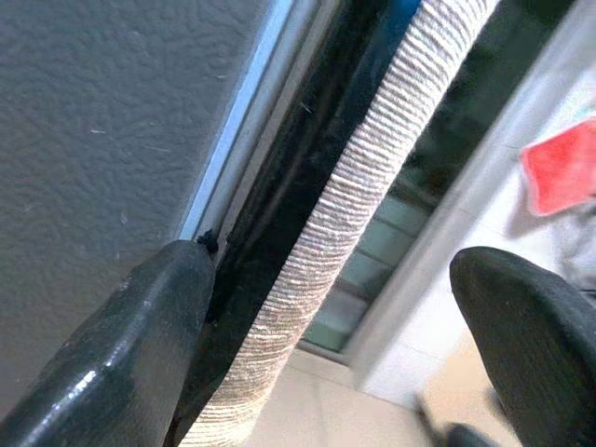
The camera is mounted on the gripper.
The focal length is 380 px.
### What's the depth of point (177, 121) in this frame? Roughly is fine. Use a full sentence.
Along the camera's viewing axis, point (177, 121) is 4 inches out.

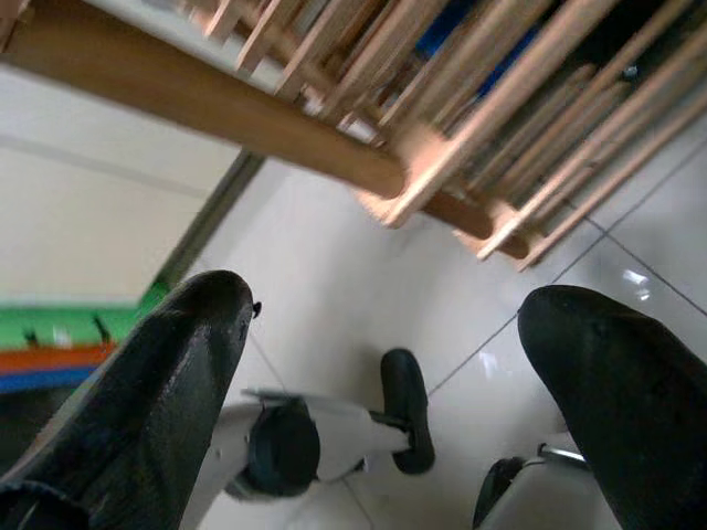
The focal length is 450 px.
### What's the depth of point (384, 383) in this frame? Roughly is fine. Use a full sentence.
Along the camera's viewing axis, point (384, 383) is 27 inches out.

